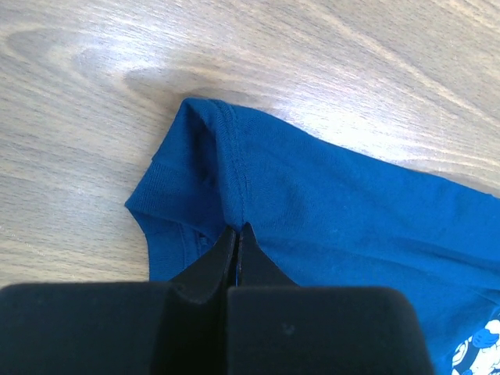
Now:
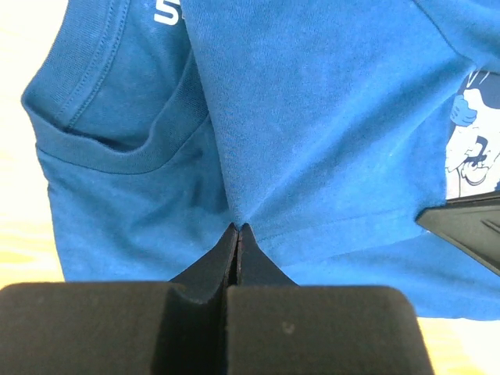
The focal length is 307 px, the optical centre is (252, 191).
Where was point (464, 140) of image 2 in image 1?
[489, 358]
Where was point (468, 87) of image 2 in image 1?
[487, 321]
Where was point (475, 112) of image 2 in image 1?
[497, 334]
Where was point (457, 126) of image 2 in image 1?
[481, 348]
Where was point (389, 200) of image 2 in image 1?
out of view
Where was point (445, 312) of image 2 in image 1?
out of view
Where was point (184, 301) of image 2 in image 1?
on the gripper
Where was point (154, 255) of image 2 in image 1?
out of view
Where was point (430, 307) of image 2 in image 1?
out of view
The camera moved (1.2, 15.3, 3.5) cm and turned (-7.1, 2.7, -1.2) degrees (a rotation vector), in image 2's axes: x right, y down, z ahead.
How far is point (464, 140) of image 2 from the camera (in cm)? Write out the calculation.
Same point in image 1: (489, 358)
Lens distortion: small
With the camera's turn undone = (489, 358) rotated by (7.1, -2.7, 1.2) degrees = (452, 311)
Shift in y = 311 - 140 = 171 px
Pixels from centre = 311 - 191 = 120 px
Depth = (focal length * move down - pixels from centre * move ahead) / shift = (307 * 15.3 - 120 * 3.5) / 171 = (4697.1 - 420) / 171 = 4277.1 / 171 = 25.0 cm
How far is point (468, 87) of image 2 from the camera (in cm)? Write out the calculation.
Same point in image 1: (487, 321)
Lens distortion: small
With the camera's turn undone = (487, 321) rotated by (7.1, -2.7, 1.2) degrees = (453, 279)
Shift in y = 279 - 87 = 192 px
Pixels from centre = 279 - 191 = 88 px
Depth = (focal length * move down - pixels from centre * move ahead) / shift = (307 * 15.3 - 88 * 3.5) / 192 = (4697.1 - 308) / 192 = 4389.1 / 192 = 22.9 cm
